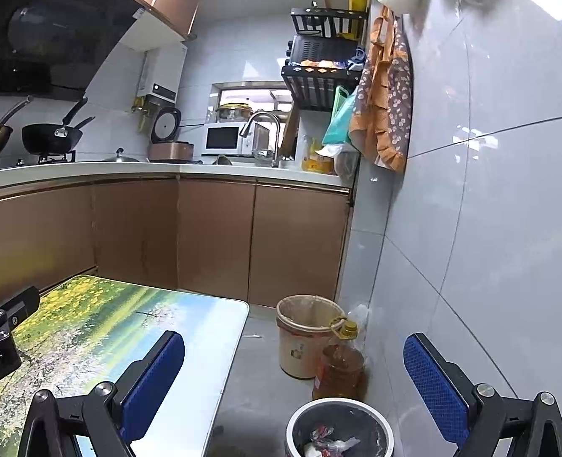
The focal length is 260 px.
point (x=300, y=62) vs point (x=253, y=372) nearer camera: point (x=253, y=372)
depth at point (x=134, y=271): 103.6 cm
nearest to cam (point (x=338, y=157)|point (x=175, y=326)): point (x=175, y=326)
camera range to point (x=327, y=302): 106.5 cm
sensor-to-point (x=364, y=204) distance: 98.8 cm
